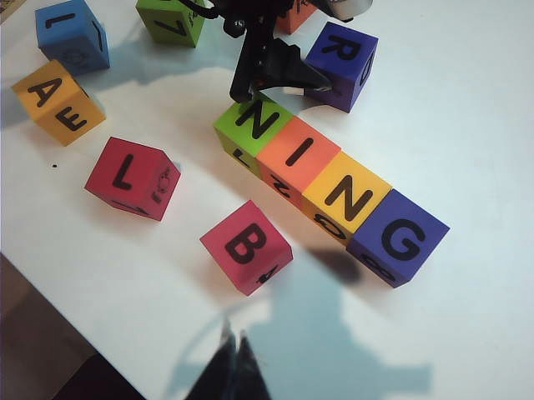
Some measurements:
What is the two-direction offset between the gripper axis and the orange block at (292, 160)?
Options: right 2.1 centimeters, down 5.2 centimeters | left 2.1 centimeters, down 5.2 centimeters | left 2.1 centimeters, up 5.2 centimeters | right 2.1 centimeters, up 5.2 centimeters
right 2.1 centimeters, down 5.2 centimeters

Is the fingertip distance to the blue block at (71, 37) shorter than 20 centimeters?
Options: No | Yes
No

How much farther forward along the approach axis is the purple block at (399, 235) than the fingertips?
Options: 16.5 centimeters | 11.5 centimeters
16.5 centimeters

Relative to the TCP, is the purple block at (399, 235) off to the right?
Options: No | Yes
Yes

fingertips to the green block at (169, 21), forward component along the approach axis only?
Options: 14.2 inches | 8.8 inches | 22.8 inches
14.2 inches

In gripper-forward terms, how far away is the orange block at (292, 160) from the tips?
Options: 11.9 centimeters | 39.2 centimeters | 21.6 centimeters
21.6 centimeters

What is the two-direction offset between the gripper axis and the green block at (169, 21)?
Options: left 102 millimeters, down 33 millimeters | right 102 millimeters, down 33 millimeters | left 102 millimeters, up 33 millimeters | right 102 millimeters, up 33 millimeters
left 102 millimeters, up 33 millimeters

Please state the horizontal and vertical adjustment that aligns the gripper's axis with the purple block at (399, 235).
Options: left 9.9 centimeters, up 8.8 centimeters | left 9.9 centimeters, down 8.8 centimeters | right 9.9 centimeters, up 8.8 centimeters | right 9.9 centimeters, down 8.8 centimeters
right 9.9 centimeters, down 8.8 centimeters

